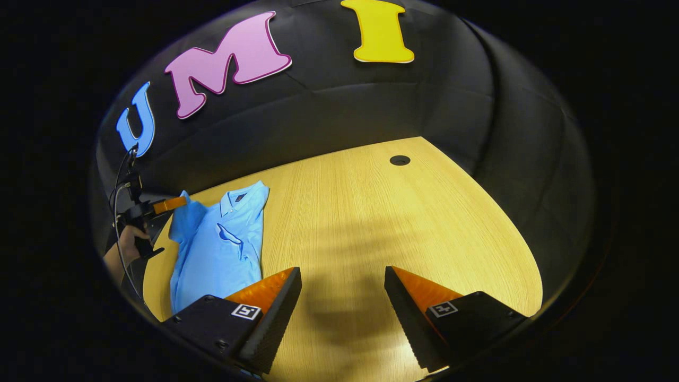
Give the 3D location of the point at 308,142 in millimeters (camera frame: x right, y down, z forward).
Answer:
(-92, -179, 477)

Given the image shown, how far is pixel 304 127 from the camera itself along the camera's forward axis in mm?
431

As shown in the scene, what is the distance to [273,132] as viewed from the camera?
0.43m

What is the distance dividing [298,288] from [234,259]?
235 millimetres

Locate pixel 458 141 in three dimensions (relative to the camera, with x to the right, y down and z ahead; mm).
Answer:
(385, -198, 432)

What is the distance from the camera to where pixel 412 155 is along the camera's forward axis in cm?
40.8

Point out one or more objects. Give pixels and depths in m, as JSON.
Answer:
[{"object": "pale wooden table", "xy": [371, 212], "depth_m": 0.289}, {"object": "blue shirt", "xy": [220, 244], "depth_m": 0.313}]

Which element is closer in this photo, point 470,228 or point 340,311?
point 340,311

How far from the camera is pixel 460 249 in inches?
7.50

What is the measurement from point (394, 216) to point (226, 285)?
0.35m

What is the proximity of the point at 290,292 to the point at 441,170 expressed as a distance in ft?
1.24

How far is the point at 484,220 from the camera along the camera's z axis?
0.21 metres

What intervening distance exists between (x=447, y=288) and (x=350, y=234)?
189mm

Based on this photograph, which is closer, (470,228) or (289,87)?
(470,228)

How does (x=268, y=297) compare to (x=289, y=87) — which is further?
(x=289, y=87)

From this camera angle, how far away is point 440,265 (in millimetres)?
185

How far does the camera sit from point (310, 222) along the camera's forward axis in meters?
0.31

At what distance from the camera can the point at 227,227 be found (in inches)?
14.08
